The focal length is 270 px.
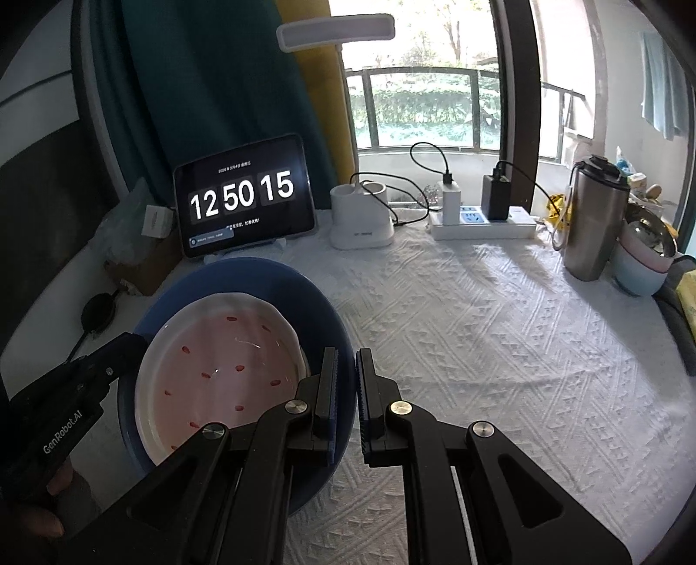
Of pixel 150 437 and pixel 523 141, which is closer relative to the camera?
pixel 150 437

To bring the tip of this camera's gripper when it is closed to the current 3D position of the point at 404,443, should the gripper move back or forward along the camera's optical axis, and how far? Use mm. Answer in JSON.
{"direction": "back", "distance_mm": 63}

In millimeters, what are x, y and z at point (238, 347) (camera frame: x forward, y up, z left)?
(165, -42, 71)

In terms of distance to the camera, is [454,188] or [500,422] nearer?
[500,422]

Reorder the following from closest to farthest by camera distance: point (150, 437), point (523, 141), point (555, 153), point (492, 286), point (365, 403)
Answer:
1. point (365, 403)
2. point (150, 437)
3. point (492, 286)
4. point (523, 141)
5. point (555, 153)

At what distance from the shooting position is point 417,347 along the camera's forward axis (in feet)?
0.84

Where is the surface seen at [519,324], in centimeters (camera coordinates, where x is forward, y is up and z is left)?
(25.0, -4.5, -19.6)

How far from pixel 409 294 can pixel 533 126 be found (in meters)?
0.45

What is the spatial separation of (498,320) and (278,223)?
356mm

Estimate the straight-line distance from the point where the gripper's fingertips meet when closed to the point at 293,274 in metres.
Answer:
0.06

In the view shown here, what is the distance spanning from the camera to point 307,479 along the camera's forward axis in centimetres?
8.7

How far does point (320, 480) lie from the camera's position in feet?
0.28

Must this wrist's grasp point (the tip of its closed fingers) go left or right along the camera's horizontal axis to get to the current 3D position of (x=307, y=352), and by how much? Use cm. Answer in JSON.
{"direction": "left", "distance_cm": 2.1}

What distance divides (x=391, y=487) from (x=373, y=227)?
357 millimetres

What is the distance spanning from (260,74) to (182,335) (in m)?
0.40

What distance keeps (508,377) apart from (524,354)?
36 mm

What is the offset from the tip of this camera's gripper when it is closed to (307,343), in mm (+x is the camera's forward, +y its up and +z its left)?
(13, 4, 21)

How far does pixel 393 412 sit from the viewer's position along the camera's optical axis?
0.243 ft

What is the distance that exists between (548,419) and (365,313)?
228 millimetres

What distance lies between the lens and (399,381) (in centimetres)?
23.0

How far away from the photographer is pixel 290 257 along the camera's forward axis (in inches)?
15.99

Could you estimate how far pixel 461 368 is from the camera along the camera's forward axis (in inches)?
8.97

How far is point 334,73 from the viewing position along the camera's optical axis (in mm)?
319

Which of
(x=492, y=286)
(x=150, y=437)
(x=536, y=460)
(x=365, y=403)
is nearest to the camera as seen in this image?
(x=365, y=403)

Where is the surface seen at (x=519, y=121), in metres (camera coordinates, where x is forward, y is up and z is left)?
(0.370, 0.319, -0.344)

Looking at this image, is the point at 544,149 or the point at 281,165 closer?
the point at 281,165

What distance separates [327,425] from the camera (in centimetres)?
7.2
